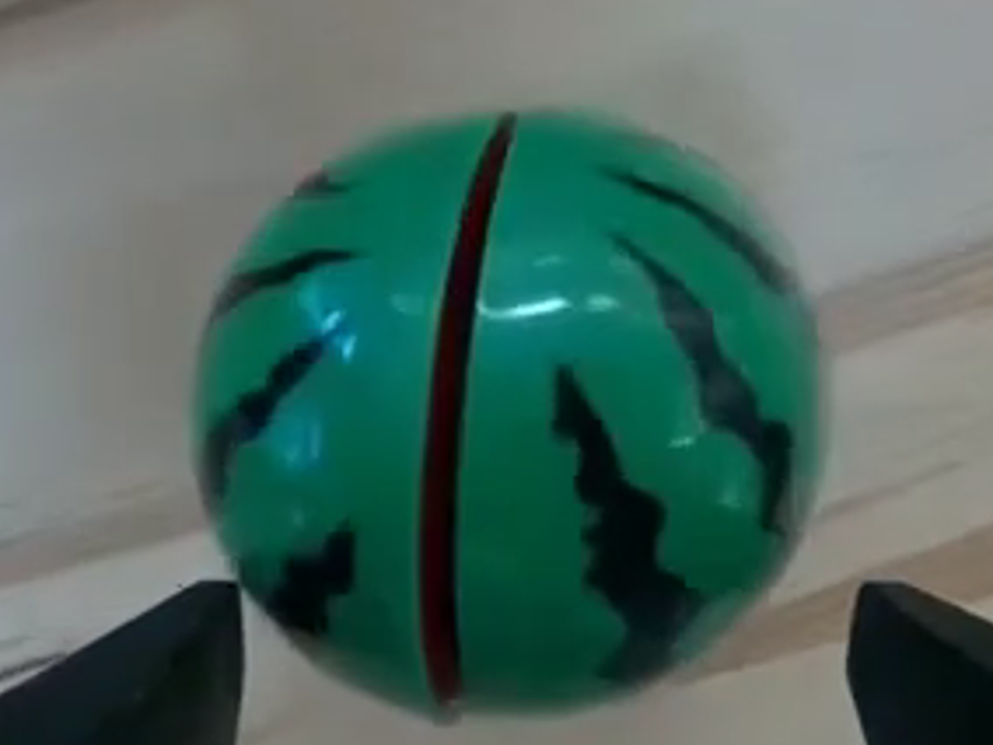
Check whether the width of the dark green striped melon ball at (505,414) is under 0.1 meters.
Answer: yes
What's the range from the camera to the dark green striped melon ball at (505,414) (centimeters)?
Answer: 9.1 centimeters
